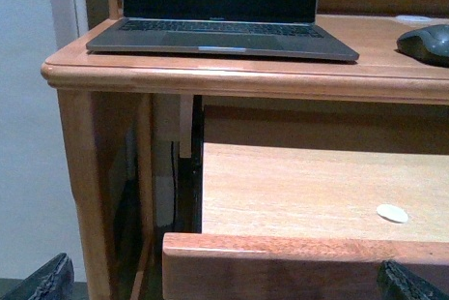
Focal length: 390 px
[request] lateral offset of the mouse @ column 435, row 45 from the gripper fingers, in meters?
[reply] right by 0.254 m
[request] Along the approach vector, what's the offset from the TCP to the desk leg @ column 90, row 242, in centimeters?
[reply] approx. 33.0 cm
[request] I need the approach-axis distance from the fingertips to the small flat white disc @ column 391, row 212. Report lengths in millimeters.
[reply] approx. 187 mm
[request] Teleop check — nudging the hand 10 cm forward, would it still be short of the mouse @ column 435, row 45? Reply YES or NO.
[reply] YES
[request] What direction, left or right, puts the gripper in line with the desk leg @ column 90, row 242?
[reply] left
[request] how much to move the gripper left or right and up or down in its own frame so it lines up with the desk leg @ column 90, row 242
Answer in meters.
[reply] left by 0.141 m, then down by 0.245 m
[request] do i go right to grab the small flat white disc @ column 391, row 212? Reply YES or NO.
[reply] YES
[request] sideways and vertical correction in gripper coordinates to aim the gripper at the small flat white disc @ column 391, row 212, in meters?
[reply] right by 0.157 m, then down by 0.104 m
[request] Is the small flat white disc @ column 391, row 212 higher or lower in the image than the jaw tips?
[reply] higher
